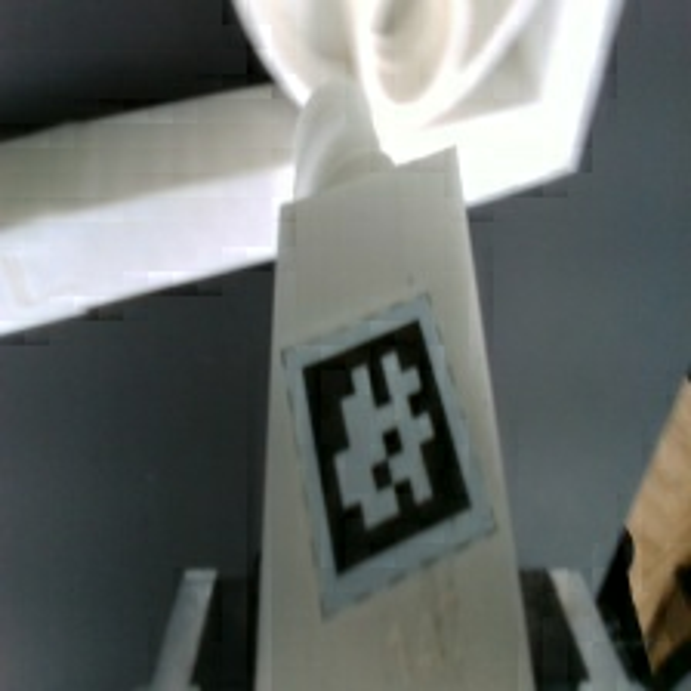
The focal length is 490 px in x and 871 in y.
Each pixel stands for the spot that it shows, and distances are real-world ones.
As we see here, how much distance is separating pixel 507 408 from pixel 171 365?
179mm

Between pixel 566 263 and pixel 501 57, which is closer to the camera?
pixel 501 57

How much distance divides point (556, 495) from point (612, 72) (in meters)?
0.178

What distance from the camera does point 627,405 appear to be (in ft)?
0.988

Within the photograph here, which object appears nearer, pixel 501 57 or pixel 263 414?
pixel 501 57

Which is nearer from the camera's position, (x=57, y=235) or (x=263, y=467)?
(x=57, y=235)

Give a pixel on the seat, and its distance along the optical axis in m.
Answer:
(433, 78), 0.158 m

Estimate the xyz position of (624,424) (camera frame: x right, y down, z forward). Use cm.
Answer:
(17.3, 3.0, 30.9)

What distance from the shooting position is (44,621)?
0.261m

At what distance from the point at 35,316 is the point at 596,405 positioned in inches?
11.21

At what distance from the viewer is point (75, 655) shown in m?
0.279

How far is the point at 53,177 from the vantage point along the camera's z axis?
14.7cm

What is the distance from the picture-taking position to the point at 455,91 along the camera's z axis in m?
0.162

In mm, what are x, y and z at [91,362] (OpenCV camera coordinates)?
(-106, 5, 200)

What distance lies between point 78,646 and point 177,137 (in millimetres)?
205

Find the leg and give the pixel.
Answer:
[384,433]

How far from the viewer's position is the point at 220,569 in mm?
277

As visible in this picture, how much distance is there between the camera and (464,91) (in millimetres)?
164

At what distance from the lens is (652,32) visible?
19.4 centimetres
